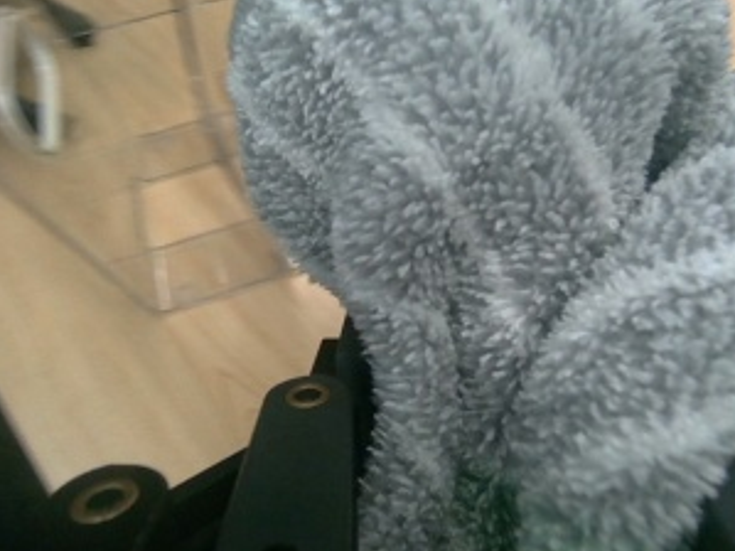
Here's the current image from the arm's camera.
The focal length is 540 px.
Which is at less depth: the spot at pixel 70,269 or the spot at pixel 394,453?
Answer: The spot at pixel 394,453
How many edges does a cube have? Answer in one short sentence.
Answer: A cube has twelve edges.
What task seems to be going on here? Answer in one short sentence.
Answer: The gripper seems to be picking up or handling a soft cloth.
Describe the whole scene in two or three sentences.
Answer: A bunched-up grey fluffy cloth fills much of the view, right by the black parts of a gripper. Behind it is a light wood-look surface with a clear, see-through box-like object on it. A blurry white object is partly visible at the left edge.
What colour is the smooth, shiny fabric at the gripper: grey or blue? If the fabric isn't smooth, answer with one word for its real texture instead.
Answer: Fluffy
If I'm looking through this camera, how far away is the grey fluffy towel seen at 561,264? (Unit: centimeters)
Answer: About 6.9 cm
